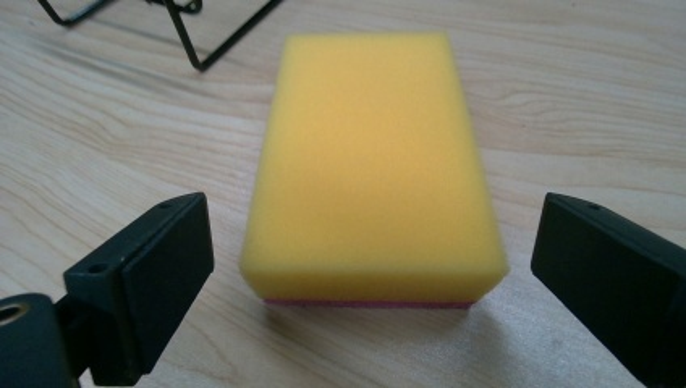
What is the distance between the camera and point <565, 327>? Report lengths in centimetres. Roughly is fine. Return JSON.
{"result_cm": 11}

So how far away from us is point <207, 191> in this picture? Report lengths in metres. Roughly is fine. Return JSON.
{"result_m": 0.14}

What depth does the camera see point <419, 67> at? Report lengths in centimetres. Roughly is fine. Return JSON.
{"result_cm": 13}

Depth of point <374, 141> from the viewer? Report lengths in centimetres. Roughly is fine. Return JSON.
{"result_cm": 10}

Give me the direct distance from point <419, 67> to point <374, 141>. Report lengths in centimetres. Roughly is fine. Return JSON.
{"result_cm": 4}

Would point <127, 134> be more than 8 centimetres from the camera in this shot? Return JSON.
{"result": true}

